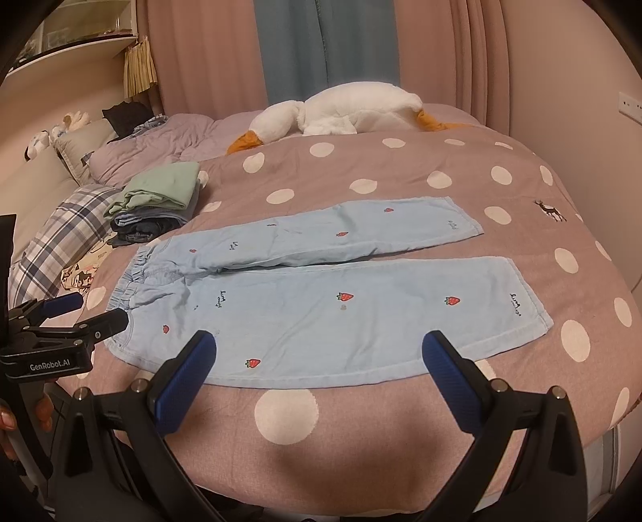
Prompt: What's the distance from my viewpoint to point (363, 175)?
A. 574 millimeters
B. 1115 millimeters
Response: A. 574 millimeters

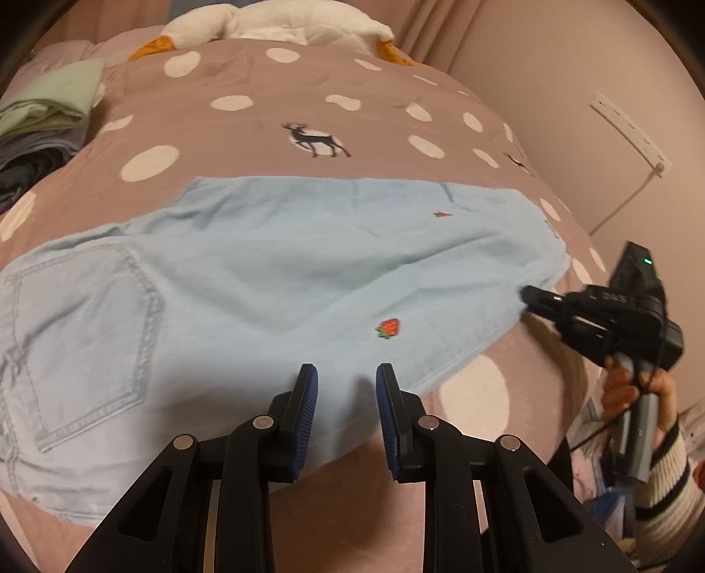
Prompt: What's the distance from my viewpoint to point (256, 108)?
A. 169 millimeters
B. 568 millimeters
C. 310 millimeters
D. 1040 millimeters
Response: C. 310 millimeters

